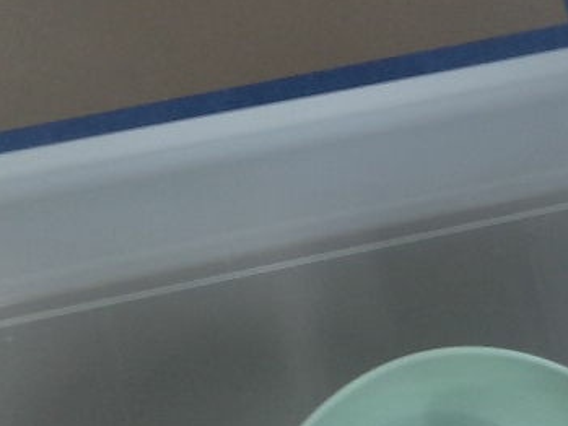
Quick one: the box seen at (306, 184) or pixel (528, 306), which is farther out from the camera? pixel (528, 306)
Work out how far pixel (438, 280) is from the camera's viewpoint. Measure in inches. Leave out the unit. 9.7
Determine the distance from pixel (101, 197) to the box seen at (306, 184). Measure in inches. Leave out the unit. 2.1
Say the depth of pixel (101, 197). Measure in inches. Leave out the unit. 6.8
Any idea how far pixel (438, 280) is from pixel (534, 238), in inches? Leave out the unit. 1.4
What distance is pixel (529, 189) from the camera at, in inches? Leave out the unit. 9.8
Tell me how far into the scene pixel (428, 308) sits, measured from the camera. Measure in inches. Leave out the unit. 9.6
